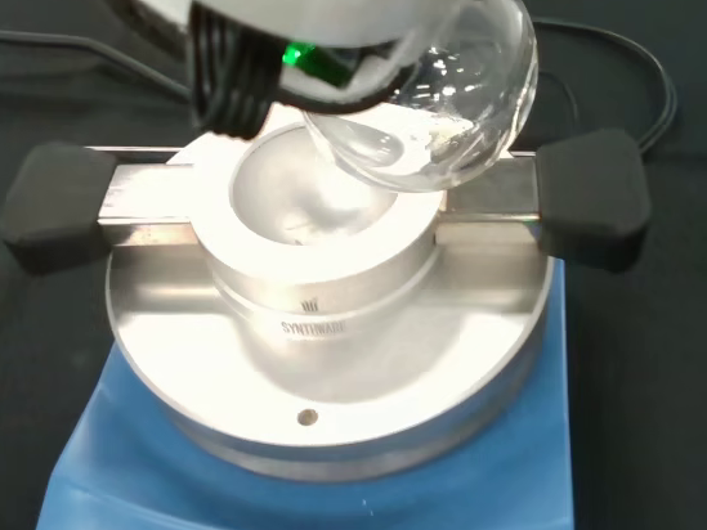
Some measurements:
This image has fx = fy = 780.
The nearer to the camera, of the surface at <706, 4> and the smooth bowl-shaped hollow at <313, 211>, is the smooth bowl-shaped hollow at <313, 211>.
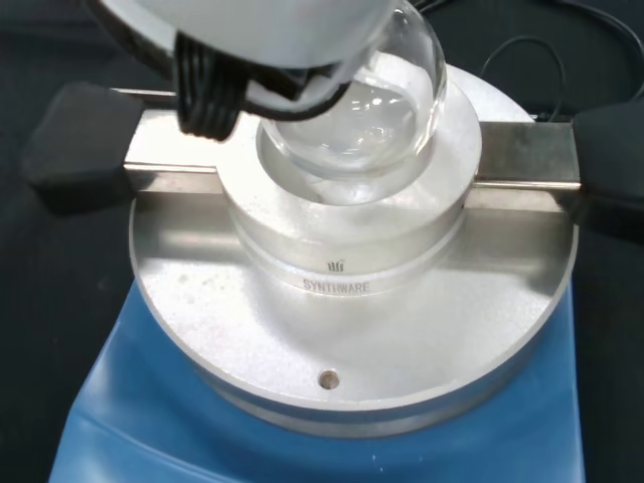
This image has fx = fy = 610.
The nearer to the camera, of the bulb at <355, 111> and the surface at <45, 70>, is the bulb at <355, 111>.
